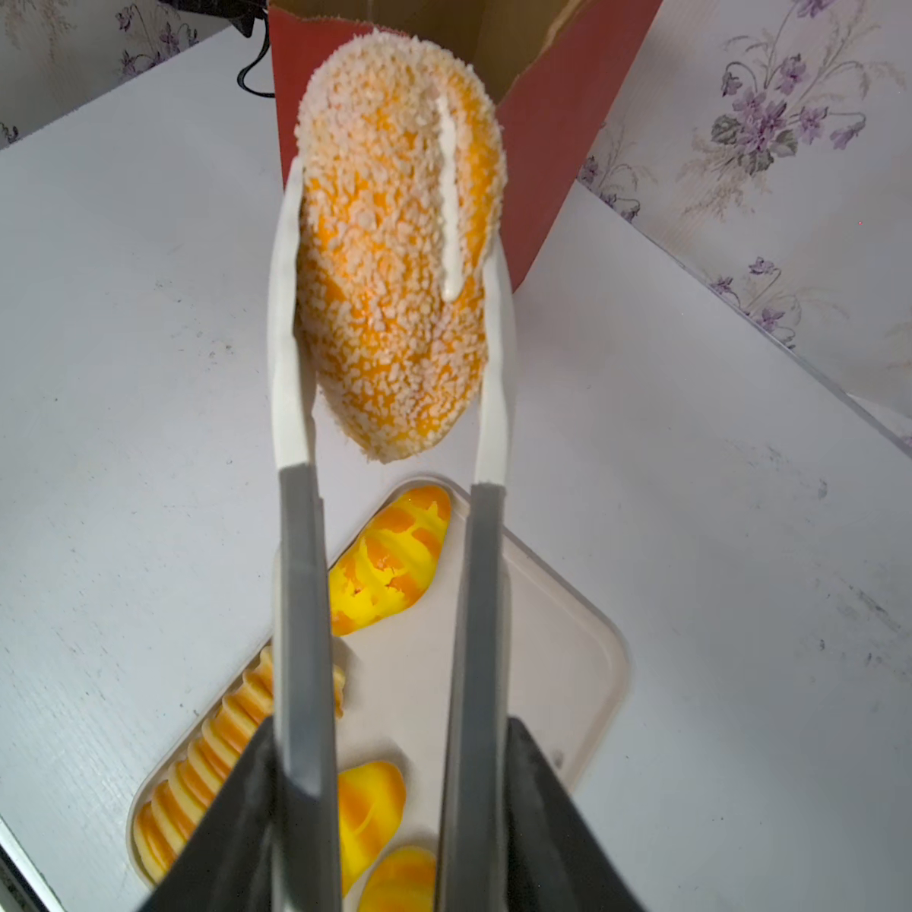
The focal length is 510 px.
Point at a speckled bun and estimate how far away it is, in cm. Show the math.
Location: (397, 343)
Opposite edges: (300, 247), (488, 246)
Size in pixels = √((488 − 300)² + (247 − 246)²) = 188 px
Actual size ≈ 4.3 cm
Distance from the camera = focal length × actual size ÷ size in pixels = 510 × 4.3 ÷ 188 = 11.7 cm
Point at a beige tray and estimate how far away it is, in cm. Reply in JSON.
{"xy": [570, 657], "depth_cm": 38.9}
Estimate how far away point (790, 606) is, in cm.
42.7
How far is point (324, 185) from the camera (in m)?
0.113
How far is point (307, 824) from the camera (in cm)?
7.3
